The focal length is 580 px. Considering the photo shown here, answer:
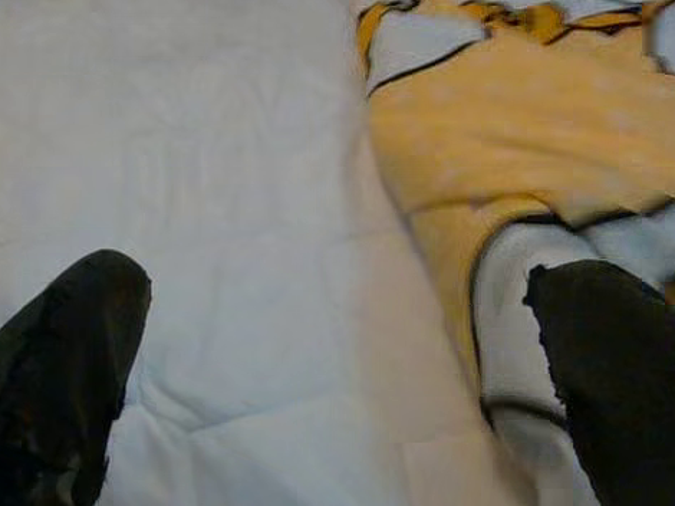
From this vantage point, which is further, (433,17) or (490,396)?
(433,17)

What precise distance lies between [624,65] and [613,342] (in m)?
0.36

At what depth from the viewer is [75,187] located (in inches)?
14.87

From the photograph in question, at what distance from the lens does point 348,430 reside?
24.5 cm

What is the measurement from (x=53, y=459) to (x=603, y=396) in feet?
0.24

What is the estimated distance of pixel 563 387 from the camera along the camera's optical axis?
0.10 metres

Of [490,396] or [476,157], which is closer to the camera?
[490,396]

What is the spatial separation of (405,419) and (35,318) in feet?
0.64

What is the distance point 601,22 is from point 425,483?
14.24 inches

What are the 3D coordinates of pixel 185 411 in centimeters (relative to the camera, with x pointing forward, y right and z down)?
(25.9, -6.8, 7.1)

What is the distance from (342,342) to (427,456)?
62 mm

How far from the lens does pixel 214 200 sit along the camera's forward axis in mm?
350

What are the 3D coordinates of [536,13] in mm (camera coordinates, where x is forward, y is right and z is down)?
(450, 153, -184)

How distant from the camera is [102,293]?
87 millimetres

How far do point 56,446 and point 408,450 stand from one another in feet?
0.63

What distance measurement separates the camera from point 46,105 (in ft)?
1.50

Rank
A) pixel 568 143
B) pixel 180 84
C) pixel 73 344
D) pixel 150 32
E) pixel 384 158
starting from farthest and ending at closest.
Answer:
pixel 150 32, pixel 180 84, pixel 384 158, pixel 568 143, pixel 73 344

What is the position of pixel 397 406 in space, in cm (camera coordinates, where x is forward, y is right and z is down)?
(25.0, 2.5, 6.4)

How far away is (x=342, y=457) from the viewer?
0.782ft

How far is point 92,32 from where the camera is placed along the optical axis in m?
0.55

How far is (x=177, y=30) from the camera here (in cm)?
53.3

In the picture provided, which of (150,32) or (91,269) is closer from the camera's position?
(91,269)

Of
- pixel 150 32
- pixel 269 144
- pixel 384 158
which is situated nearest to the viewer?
pixel 384 158
